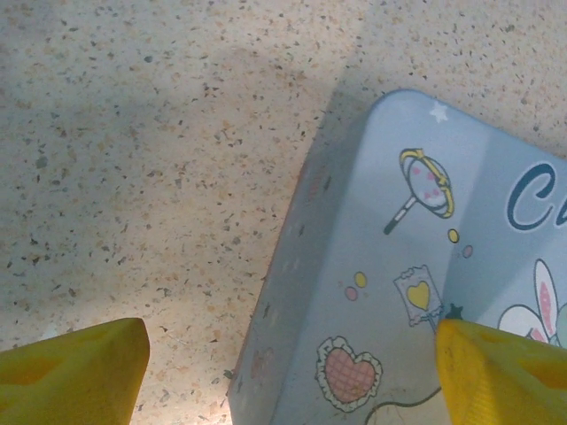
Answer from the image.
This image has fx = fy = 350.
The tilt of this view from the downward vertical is 14 deg.
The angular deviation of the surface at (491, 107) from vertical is 90 deg.
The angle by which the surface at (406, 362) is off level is 2 deg.
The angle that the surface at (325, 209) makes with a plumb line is 2 deg.
